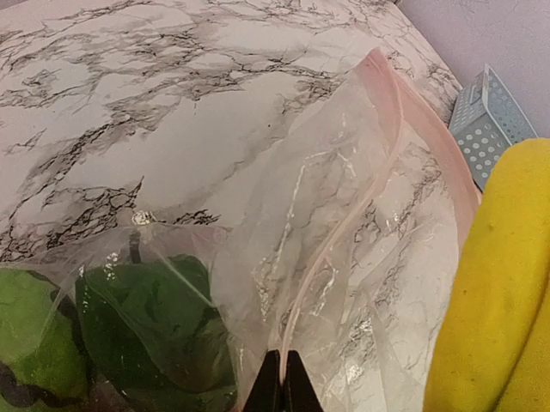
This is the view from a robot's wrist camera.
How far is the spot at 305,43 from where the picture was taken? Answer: 29.9 cm
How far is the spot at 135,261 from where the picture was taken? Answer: 15.8 cm
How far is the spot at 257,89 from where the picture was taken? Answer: 24.4 cm
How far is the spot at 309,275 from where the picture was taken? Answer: 20.4 cm
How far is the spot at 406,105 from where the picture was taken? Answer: 33.6 cm
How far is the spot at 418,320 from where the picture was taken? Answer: 23.0 cm
